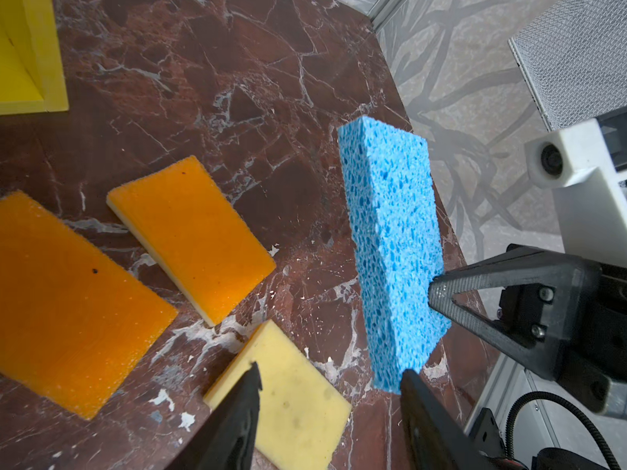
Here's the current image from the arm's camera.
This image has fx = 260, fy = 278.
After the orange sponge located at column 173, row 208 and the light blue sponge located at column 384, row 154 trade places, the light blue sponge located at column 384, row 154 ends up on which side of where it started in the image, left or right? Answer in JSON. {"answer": "left"}
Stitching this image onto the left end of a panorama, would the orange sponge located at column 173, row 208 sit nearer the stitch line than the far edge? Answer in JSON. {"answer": "no"}
